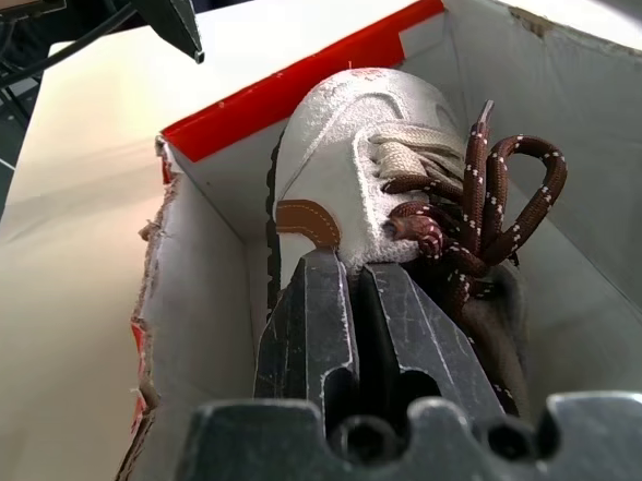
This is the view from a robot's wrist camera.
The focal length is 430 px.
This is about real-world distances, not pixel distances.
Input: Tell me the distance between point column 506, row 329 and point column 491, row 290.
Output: 1.0 cm
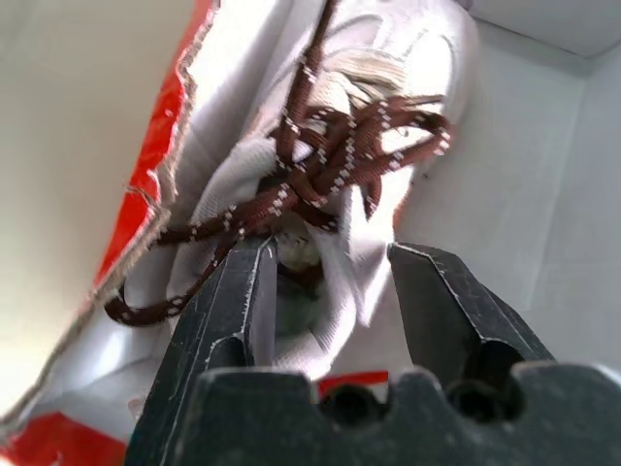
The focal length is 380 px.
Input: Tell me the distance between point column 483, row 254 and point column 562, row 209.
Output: 3.9 cm
